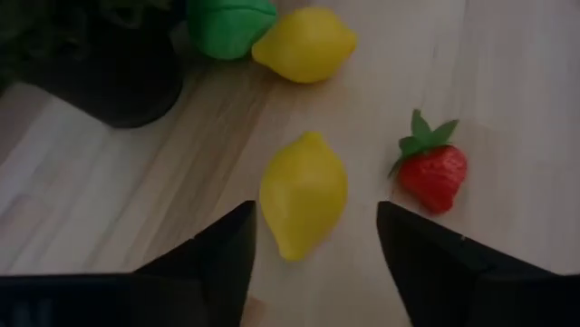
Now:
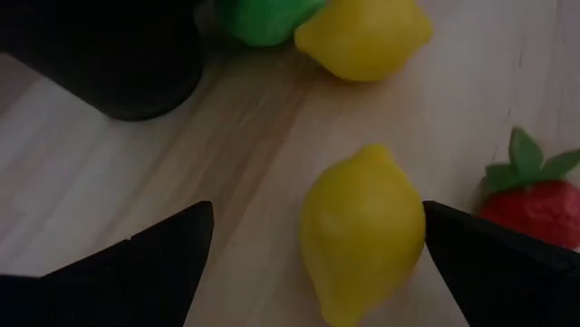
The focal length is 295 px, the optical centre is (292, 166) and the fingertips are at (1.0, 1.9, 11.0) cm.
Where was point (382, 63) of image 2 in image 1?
[321, 68]
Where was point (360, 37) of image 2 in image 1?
[302, 49]
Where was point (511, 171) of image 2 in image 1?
[413, 141]
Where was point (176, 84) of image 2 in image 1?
[162, 96]
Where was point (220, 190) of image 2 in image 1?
[203, 176]
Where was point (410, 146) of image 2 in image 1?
[347, 131]
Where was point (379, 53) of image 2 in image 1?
[316, 61]
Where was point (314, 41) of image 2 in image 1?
[267, 54]
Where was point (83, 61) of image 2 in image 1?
[93, 86]
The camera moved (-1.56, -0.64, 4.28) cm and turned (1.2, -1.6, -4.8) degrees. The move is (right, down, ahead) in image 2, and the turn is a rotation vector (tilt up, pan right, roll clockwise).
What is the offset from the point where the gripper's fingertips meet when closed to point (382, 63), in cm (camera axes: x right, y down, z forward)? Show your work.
Same point in image 1: (321, 68)
Lens distortion: small
Without the rotation = (321, 68) rotated by (-1.2, 1.6, 4.8) degrees = (337, 78)
Disparity in x = 337 - 382 = -45 px
Pixels from centre = 337 - 292 = 45 px
Depth = (focal length * move right - pixels from centre * move ahead) / disparity = (295 * (-1.56) - 45 * 4.28) / (-45) = (-460.2 - 192.6) / (-45) = -652.8 / (-45) = 14.5 cm
Right of the camera = (x - centre x) * depth / focal length = (382 - 292) * 14.5 / 295 = 4.4 cm
Down from the camera = (y - centre y) * depth / focal length = (63 - 166) * 14.5 / 295 = -5.1 cm
From the fingertips = (right, down, depth) - fingertips = (4.4, -5.1, 14.5) - (1.0, 1.9, 11.0) = (3.4, -7.0, 3.5) cm
Between the fingers? no
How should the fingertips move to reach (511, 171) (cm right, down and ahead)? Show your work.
Same point in image 1: (413, 141)
Lens distortion: small
Without the rotation = (413, 141) rotated by (-1.2, 1.6, 4.8) degrees = (424, 158)
Disparity in x = 424 - 511 = -87 px
Pixels from centre = 424 - 292 = 132 px
Depth = (focal length * move right - pixels from centre * move ahead) / disparity = (295 * (-1.56) - 132 * 4.28) / (-87) = (-460.2 - 564.96) / (-87) = -1025.16 / (-87) = 11.8 cm
Right of the camera = (x - centre x) * depth / focal length = (511 - 292) * 11.8 / 295 = 8.8 cm
Down from the camera = (y - centre y) * depth / focal length = (171 - 166) * 11.8 / 295 = 0.2 cm
From the fingertips = (right, down, depth) - fingertips = (8.8, 0.2, 11.8) - (1.0, 1.9, 11.0) = (7.8, -1.7, 0.8) cm
Between the fingers? no
